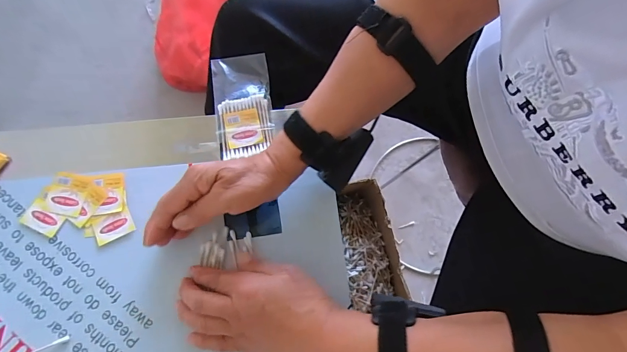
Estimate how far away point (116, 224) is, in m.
0.35
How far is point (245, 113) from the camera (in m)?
0.39
